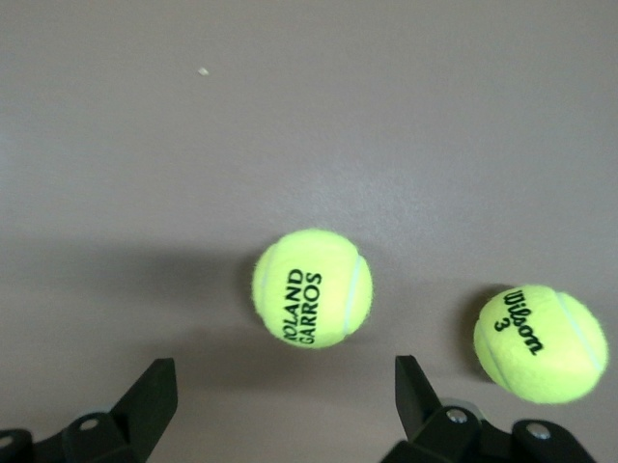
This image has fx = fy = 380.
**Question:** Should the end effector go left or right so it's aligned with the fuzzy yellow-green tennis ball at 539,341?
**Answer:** right

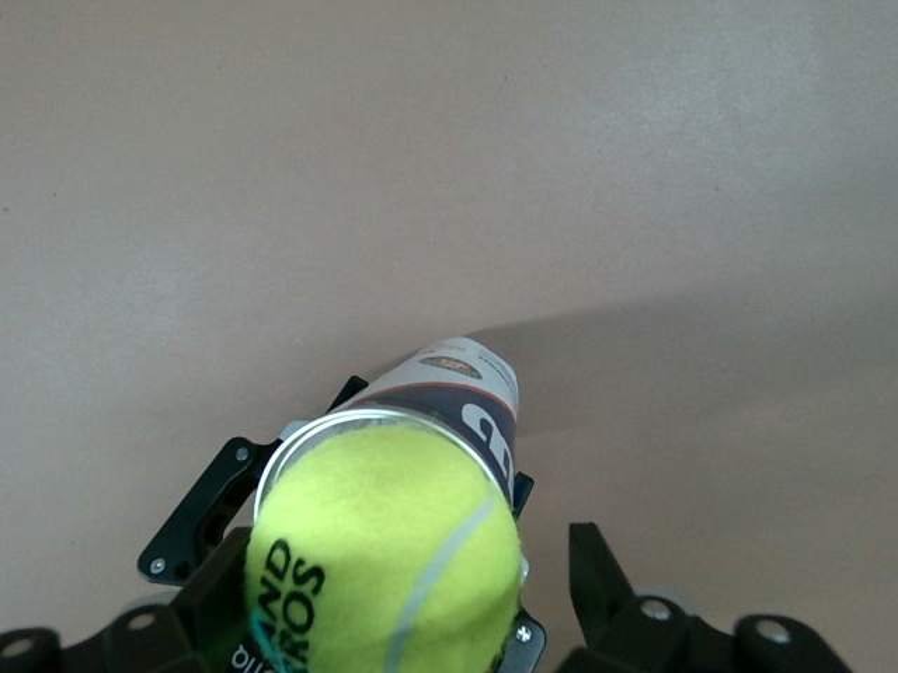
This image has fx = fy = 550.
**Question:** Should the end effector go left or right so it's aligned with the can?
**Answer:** right

